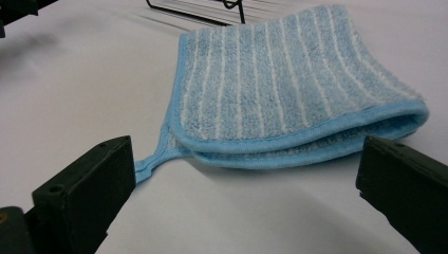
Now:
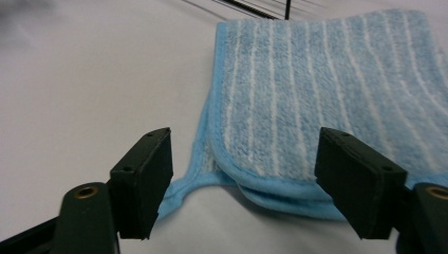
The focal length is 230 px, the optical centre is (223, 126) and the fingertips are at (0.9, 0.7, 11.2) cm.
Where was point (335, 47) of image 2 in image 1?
[274, 40]
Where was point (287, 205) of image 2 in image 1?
[227, 161]
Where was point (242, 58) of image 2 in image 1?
[200, 59]
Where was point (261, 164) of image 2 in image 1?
[207, 133]
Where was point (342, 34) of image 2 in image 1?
[280, 30]
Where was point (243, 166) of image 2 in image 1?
[192, 135]
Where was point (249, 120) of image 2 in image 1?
[200, 102]
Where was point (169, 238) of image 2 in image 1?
[142, 200]
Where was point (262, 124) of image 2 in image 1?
[210, 104]
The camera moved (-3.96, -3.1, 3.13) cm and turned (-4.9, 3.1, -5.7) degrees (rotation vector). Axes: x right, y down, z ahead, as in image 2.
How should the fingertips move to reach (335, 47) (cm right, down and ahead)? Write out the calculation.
Same point in image 1: (274, 40)
Lens distortion: small
With the camera's turn undone = (274, 40) rotated by (4.9, -3.1, 5.7) degrees = (272, 23)
Shift in x = 272 - 335 = -63 px
Pixels from centre = 272 - 223 = 49 px
Depth = (focal length * move right - pixels from centre * move ahead) / shift = (230 * (-3.96) - 49 * 3.13) / (-63) = (-910.8 - 153.37) / (-63) = -1064.17 / (-63) = 16.9 cm
Right of the camera = (x - centre x) * depth / focal length = (335 - 223) * 16.9 / 230 = 8.2 cm
Down from the camera = (y - centre y) * depth / focal length = (47 - 126) * 16.9 / 230 = -5.8 cm
Offset = (right, down, depth) - fingertips = (8.2, -5.8, 16.9) - (0.9, 0.7, 11.2) = (7.3, -6.5, 5.7) cm
Between the fingers? no
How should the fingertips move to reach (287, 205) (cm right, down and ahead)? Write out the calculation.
Same point in image 1: (227, 161)
Lens distortion: small
With the camera's turn undone = (227, 161) rotated by (4.9, -3.1, 5.7) degrees = (212, 141)
Shift in x = 212 - 287 = -75 px
Pixels from centre = 212 - 223 = -11 px
Depth = (focal length * move right - pixels from centre * move ahead) / shift = (230 * (-3.96) - (-11) * 3.13) / (-75) = (-910.8 - (-34.43)) / (-75) = -876.37 / (-75) = 11.7 cm
Right of the camera = (x - centre x) * depth / focal length = (287 - 223) * 11.7 / 230 = 3.3 cm
Down from the camera = (y - centre y) * depth / focal length = (205 - 126) * 11.7 / 230 = 4.0 cm
Offset = (right, down, depth) - fingertips = (3.3, 4.0, 11.7) - (0.9, 0.7, 11.2) = (2.4, 3.3, 0.5) cm
Between the fingers? no
